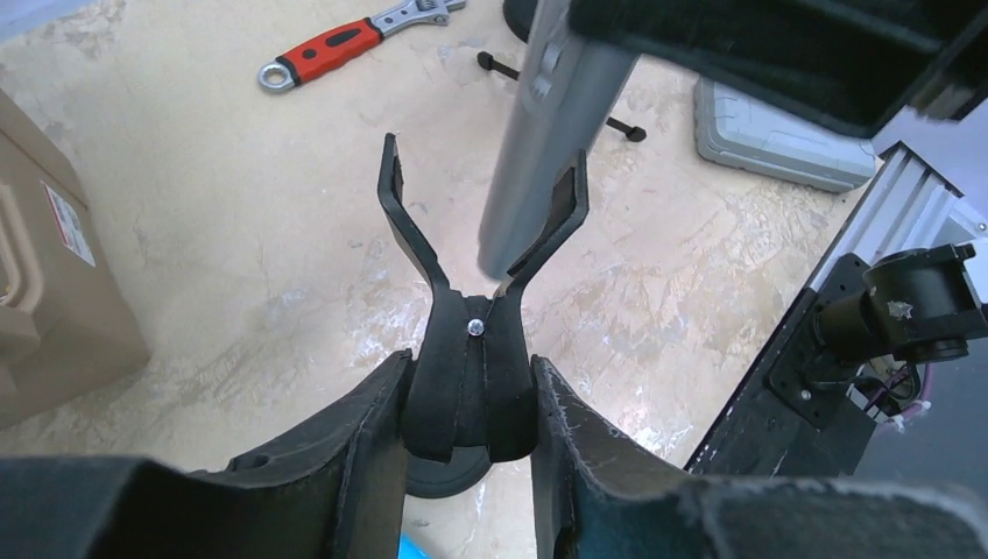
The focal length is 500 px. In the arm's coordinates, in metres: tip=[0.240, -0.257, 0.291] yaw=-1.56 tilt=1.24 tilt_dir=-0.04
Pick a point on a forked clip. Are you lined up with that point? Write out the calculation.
Forked clip: at (466, 344)
Going straight down, the gripper lands at: (474, 365)
Error right in the image ~ -0.004 m
Error up in the image ~ 0.000 m
Image right, in the arm's axes = (cos(yaw), sin(yaw)) = (cos(-1.56), sin(-1.56)) = (0.011, -1.000)
Image up, in the arm's axes = (-sin(yaw), cos(yaw)) = (1.000, 0.011)
Move = error right * image right + error up * image up = -0.004 * (0.011, -1.000) + 0.000 * (1.000, 0.011) = (0.000, 0.004) m
New position = tip + move = (0.240, -0.257) + (0.000, 0.004) = (0.240, -0.253) m
Distance to move = sqrt(0.000**2 + 0.004**2) = 0.004 m
Lined up (within 0.02 m)? 0.004 < 0.02, so yes
